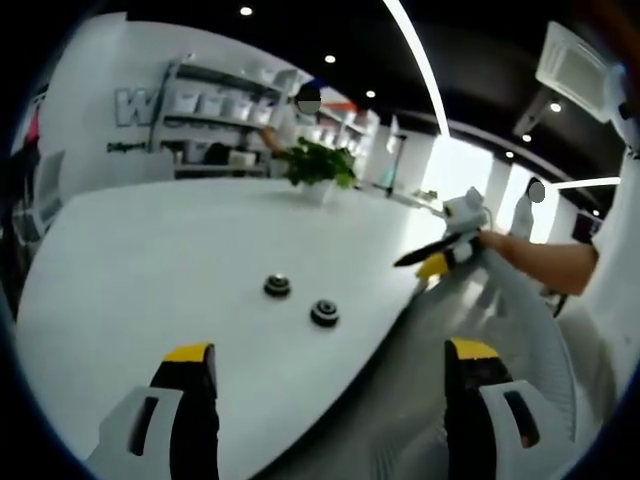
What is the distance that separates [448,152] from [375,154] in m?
1.89

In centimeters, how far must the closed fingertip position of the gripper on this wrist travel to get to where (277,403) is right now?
12.5

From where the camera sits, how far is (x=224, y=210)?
0.64 metres

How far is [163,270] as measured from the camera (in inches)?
11.47

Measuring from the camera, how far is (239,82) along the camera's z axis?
5.836 feet

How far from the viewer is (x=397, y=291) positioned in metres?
0.43

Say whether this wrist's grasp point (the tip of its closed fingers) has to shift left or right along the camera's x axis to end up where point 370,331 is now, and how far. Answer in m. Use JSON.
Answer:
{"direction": "right", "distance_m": 0.064}

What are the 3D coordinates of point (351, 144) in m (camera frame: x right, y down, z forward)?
(0.536, -2.156, 4.170)

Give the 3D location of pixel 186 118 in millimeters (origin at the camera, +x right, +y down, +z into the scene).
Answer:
(-1428, -1298, 1538)

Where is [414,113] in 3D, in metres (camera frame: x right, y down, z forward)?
(1.966, -2.949, 3.801)

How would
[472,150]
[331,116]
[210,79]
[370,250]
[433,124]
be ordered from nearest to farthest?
[370,250] < [210,79] < [331,116] < [472,150] < [433,124]

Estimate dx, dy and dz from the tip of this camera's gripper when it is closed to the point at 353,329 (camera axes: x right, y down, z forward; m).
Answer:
(0.037, 0.066, 0.184)

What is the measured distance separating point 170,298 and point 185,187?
2.555ft

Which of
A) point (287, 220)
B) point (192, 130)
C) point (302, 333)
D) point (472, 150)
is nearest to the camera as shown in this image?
point (302, 333)

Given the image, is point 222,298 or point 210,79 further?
point 210,79

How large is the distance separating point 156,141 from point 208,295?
8.236 feet

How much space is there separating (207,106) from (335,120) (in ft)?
7.82

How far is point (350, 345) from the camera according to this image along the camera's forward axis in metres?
0.27

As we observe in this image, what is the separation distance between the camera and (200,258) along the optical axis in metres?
0.36

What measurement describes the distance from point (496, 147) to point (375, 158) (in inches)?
126.74

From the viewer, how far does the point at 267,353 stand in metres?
0.22

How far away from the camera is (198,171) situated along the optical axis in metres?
2.21

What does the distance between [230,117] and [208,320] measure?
2.29 m

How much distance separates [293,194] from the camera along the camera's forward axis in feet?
3.56

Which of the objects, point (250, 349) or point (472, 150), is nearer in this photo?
point (250, 349)

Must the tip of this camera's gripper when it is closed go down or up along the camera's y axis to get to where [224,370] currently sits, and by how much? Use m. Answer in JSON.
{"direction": "down", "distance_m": 0.077}

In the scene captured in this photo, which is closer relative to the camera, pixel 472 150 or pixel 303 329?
pixel 303 329
